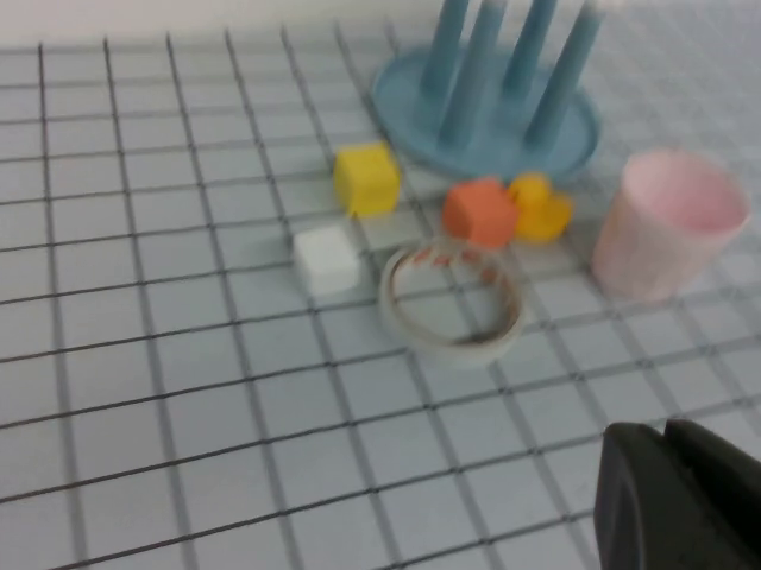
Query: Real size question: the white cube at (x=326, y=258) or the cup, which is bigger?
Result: The cup
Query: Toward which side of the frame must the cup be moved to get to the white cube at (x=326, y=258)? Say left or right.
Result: Left
